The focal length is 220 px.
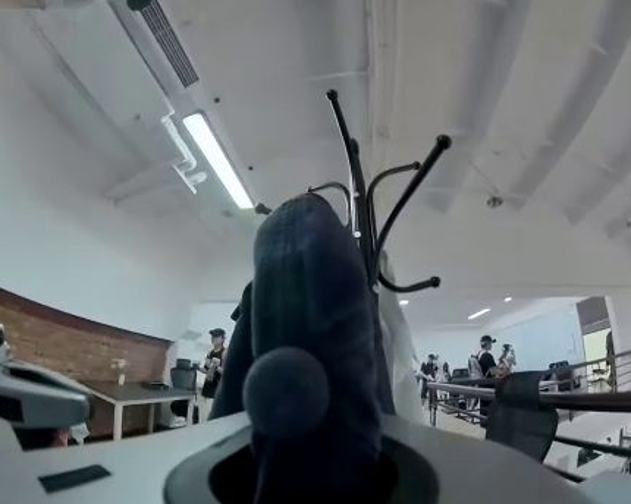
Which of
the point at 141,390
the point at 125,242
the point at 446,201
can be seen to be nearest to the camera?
the point at 141,390

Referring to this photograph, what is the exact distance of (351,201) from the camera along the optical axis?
45.6 cm

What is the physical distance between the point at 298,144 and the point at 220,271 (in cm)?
233.4

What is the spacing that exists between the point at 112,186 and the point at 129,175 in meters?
0.366

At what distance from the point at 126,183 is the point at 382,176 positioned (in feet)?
8.663

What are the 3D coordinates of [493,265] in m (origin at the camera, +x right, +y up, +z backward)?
(2.718, -0.109, -2.893)

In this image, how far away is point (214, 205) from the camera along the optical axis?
288.1cm

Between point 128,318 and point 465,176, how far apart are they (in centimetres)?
477.5

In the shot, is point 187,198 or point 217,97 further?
point 187,198

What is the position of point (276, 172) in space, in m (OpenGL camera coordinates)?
(-0.481, 1.023, -2.774)

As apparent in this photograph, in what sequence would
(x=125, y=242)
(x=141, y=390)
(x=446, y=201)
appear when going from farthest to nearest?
(x=446, y=201), (x=125, y=242), (x=141, y=390)

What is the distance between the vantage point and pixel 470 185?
2.758 meters

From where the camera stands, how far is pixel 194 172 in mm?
2036

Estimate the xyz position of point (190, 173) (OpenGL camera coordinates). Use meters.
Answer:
(-1.216, 0.813, -2.000)

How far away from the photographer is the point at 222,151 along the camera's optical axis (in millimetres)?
1830

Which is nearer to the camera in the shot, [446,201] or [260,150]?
[260,150]

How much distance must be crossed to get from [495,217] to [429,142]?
1.813 metres

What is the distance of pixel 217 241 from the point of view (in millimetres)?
3759

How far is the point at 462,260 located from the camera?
3.025 metres

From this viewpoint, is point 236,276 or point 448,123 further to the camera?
point 236,276

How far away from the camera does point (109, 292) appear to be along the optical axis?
200.5 cm

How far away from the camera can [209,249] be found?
372.5cm

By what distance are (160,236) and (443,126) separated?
3898 mm
